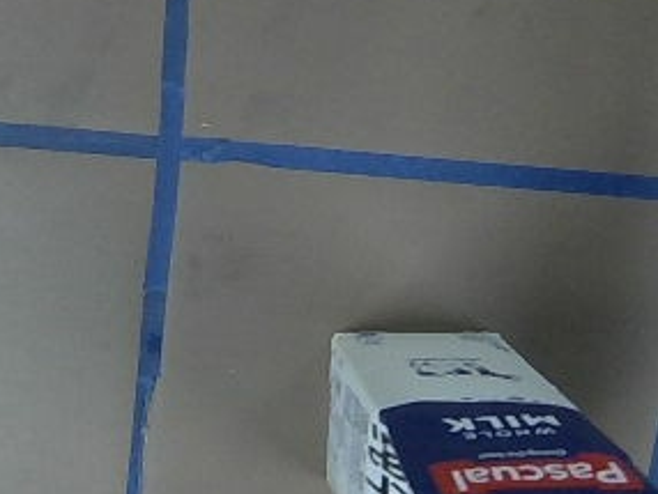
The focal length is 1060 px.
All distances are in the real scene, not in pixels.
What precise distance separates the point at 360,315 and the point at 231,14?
0.141m

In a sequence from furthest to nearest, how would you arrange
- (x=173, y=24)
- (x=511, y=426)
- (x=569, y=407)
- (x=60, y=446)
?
(x=60, y=446), (x=173, y=24), (x=569, y=407), (x=511, y=426)

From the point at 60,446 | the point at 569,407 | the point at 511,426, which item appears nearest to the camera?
the point at 511,426

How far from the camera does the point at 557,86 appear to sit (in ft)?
1.517

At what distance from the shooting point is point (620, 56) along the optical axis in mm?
463

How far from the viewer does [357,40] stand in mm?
449

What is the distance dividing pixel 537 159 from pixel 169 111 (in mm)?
159

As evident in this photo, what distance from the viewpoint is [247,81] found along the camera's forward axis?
0.446 meters

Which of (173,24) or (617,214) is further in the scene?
(617,214)

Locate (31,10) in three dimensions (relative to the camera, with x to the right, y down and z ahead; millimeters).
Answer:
(-122, -97, 430)

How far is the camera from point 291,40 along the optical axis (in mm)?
445

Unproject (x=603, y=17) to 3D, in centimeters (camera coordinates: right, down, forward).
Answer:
(11.4, -9.6, 45.9)

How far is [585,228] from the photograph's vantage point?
47.6cm

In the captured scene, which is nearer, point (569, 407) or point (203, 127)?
point (569, 407)

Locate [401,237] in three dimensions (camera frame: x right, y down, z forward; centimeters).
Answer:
(3.1, -0.4, 46.7)

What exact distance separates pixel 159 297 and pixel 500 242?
151mm

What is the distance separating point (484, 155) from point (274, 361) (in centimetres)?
12.8

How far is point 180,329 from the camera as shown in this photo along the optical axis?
464 mm

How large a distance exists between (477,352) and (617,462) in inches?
4.58

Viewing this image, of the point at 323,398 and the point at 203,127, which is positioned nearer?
the point at 203,127

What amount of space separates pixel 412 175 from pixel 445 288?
0.172 ft

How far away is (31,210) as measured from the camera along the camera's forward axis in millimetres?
446

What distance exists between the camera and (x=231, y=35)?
0.442 meters
